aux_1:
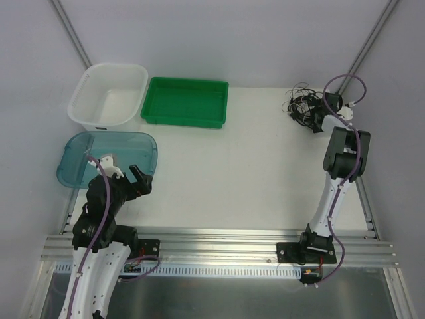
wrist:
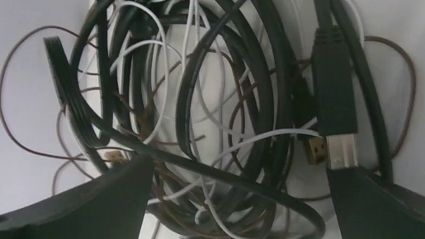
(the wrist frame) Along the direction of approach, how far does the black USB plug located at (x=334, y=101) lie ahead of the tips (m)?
0.008 metres

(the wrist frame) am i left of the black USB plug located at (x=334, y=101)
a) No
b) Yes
b)

